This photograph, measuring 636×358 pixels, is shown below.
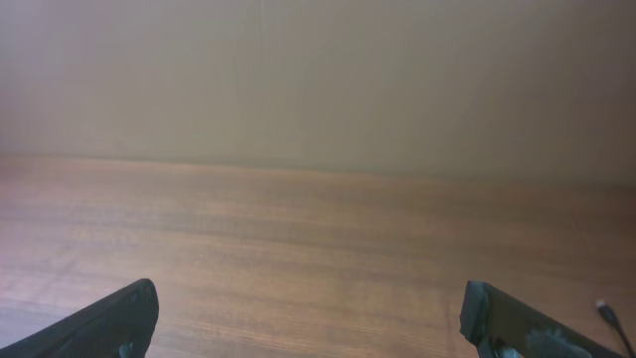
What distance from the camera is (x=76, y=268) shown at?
0.390m

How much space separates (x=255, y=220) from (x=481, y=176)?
420mm

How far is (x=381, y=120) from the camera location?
58.7 cm

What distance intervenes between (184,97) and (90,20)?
21.5cm

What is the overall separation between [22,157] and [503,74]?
101.3 centimetres

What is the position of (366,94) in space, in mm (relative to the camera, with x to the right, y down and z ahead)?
(91, -148, 572)

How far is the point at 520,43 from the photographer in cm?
49.8

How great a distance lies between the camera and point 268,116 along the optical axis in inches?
24.35

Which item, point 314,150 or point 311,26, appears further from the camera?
point 314,150

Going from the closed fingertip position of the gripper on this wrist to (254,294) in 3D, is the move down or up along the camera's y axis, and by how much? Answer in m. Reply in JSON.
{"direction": "down", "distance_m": 0.092}

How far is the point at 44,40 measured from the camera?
626mm

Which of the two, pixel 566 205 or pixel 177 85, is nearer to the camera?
pixel 566 205

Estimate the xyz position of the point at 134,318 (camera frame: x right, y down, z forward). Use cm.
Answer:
(-4.6, 3.6, 8.2)

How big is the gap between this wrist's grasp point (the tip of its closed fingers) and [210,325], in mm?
265

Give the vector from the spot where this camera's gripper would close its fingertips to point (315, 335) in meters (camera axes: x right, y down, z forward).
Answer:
(0.001, 0.113, 0.207)

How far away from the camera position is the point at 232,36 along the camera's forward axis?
1.863ft

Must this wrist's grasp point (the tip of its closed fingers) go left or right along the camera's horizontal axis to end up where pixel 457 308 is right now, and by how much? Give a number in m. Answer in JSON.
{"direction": "right", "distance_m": 0.147}

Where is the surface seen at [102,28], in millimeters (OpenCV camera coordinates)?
(-397, -281, 598)

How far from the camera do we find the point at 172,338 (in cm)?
30.1

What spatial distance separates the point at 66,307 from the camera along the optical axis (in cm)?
33.6

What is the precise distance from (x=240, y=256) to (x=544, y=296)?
1.138 feet

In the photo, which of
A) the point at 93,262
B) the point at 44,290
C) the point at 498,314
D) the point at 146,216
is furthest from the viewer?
the point at 146,216

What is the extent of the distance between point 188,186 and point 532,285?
21.12 inches

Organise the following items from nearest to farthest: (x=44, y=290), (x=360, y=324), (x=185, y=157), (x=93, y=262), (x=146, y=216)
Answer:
(x=360, y=324) < (x=44, y=290) < (x=93, y=262) < (x=146, y=216) < (x=185, y=157)

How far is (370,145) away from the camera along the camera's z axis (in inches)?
23.97

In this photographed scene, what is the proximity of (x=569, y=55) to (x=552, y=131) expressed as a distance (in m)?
0.123

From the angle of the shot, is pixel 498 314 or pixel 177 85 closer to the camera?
pixel 498 314
